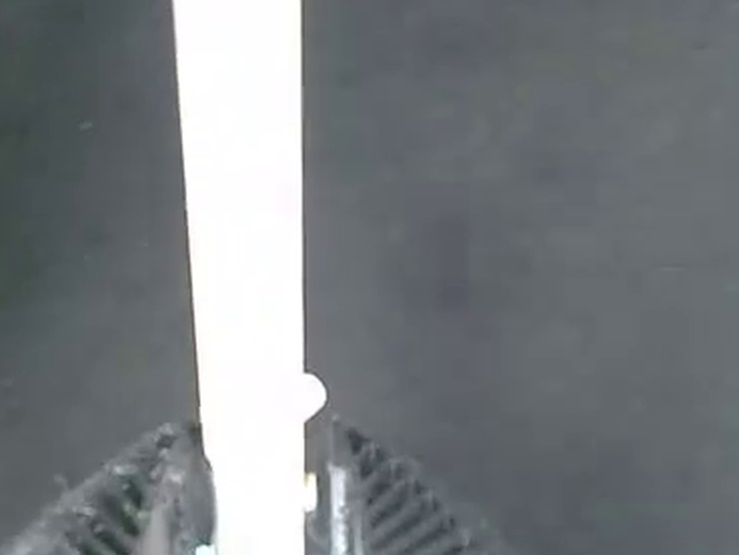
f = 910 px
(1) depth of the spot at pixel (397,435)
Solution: 25.0 cm.
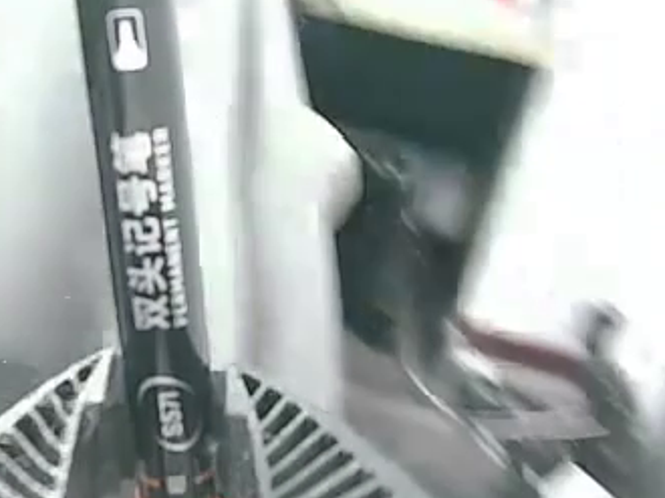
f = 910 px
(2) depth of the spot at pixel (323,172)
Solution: 69.5 cm.
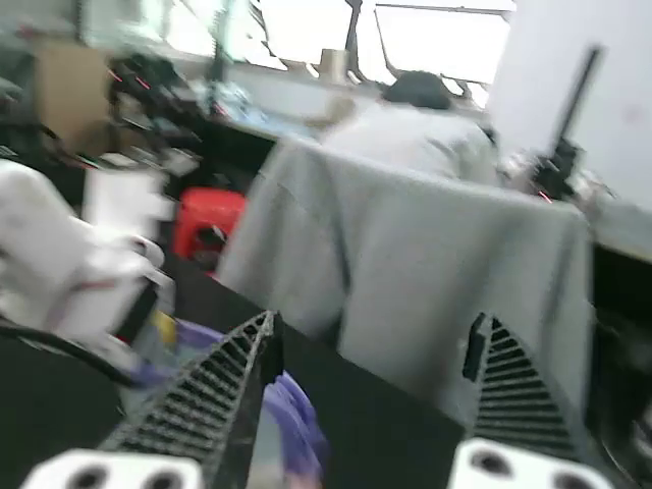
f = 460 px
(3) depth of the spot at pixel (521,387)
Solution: 9.0 cm.
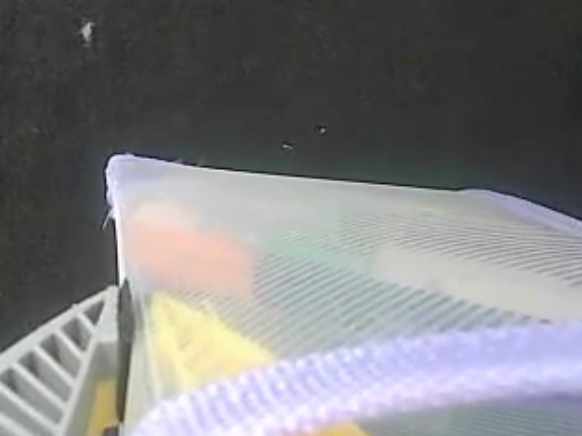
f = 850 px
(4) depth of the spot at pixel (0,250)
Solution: 29.1 cm.
